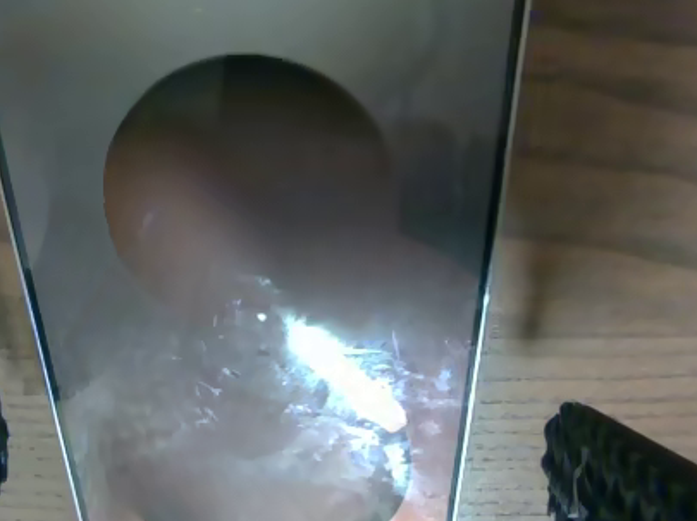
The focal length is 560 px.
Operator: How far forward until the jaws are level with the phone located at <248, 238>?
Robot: Around 1.1 cm
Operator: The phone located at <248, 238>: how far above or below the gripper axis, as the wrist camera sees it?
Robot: Up: 3.2 cm
